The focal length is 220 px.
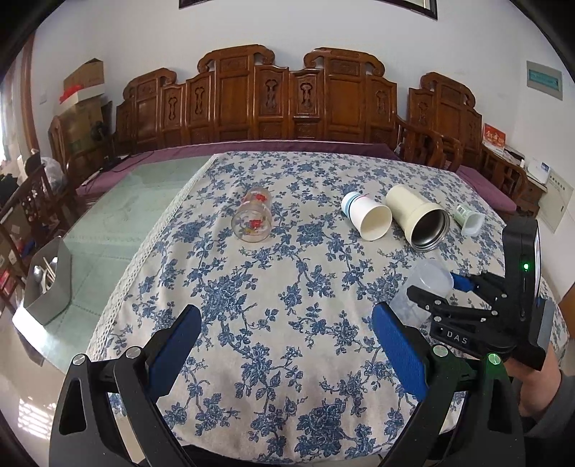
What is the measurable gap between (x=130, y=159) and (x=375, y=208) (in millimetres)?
1626

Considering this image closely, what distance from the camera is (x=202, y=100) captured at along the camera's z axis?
117.3cm

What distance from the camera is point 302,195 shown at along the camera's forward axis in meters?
0.498

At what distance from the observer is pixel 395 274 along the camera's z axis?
319 mm

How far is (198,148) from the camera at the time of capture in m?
1.200

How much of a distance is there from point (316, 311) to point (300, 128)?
4.139ft

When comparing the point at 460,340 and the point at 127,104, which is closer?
the point at 460,340

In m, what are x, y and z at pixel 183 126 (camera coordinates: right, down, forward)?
(-0.716, -0.817, 1.252)

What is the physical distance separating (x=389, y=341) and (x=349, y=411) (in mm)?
153

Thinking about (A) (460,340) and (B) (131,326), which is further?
(B) (131,326)

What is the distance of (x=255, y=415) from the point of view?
0.576 ft

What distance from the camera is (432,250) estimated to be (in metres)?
0.358

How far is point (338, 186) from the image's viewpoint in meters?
0.535

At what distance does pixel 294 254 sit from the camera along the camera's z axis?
356mm

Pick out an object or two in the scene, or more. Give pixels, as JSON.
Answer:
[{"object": "grey cutlery holder", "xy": [48, 284]}]

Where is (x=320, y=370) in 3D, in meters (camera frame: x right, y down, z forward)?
(0.037, 0.141, 0.216)

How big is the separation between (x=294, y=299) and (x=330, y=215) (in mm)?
210

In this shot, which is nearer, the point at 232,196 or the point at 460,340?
the point at 460,340
